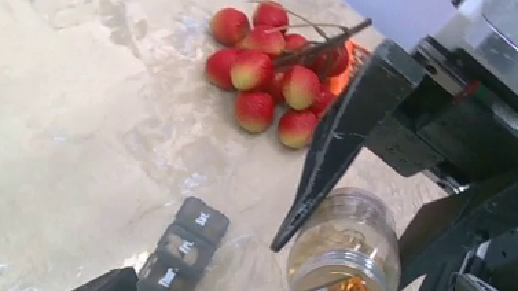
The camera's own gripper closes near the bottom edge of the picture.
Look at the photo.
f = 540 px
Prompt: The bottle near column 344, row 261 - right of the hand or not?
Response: yes

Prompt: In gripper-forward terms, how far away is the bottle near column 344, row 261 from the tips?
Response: The bottle near column 344, row 261 is 3.6 centimeters ahead.

